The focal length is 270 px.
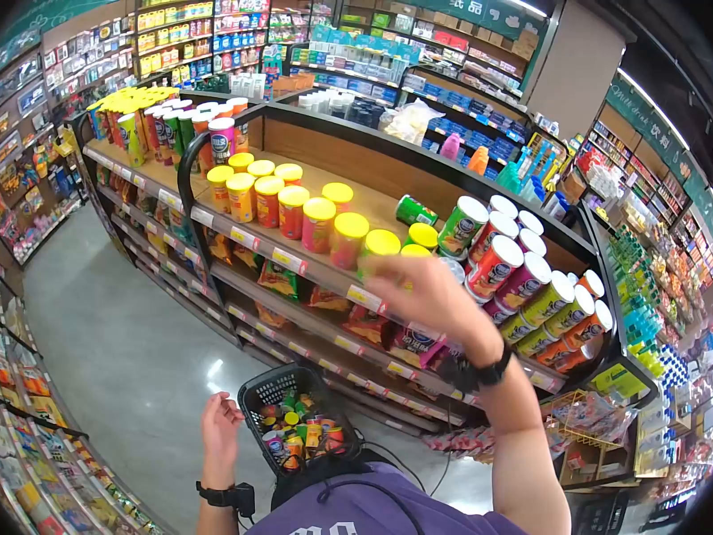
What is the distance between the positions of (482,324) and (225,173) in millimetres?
655

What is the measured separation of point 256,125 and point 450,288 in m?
0.888

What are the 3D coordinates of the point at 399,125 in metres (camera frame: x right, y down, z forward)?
(0.140, -0.456, 0.788)

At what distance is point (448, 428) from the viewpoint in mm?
1101

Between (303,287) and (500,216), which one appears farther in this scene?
(303,287)

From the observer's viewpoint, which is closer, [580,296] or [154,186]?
[580,296]

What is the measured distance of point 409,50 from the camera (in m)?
2.506

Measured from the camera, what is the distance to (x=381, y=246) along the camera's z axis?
1.774 ft

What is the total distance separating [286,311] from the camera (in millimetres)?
888

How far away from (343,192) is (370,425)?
1.419m

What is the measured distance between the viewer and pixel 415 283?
293 mm

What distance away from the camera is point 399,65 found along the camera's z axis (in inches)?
85.64

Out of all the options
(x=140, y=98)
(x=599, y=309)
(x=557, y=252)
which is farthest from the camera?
(x=140, y=98)

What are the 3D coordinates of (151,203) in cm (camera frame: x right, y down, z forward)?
(-92.3, -28.9, 95.5)

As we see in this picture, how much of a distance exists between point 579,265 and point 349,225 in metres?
0.758

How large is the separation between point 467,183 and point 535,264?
0.396 metres

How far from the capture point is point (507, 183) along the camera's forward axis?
0.854 metres

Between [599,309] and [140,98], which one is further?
[140,98]

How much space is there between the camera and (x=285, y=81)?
3.067ft

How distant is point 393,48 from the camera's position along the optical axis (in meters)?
2.497

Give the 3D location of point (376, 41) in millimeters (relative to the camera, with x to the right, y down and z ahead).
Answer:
(264, -2756, 2490)

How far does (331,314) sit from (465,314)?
0.588 metres

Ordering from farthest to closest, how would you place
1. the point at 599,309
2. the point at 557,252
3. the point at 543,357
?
the point at 557,252, the point at 543,357, the point at 599,309
